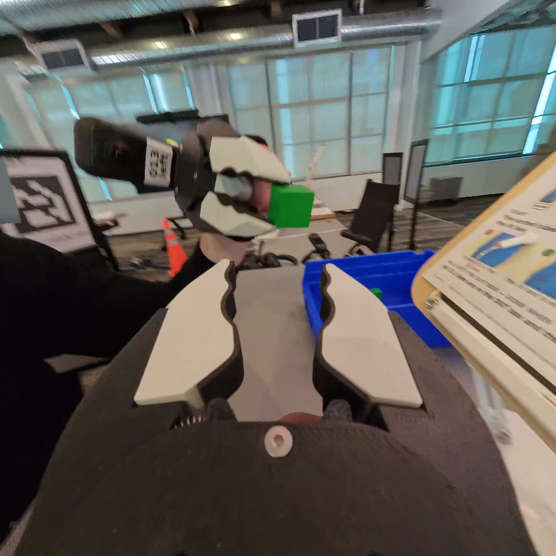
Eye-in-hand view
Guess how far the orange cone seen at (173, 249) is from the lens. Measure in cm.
About 271.7 centimeters.
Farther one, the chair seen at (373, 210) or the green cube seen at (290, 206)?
The chair.
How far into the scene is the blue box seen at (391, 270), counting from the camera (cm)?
About 54.3 centimeters.
